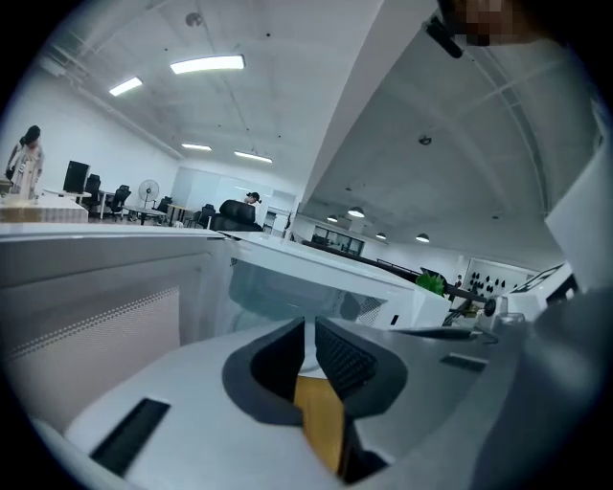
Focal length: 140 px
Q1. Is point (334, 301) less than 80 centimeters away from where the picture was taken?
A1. yes

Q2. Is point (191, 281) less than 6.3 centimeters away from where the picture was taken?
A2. no

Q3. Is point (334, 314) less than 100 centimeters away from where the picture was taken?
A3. yes

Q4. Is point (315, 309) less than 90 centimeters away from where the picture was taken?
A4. yes

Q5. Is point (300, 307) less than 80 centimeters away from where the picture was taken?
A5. yes

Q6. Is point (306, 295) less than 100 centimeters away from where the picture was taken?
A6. yes

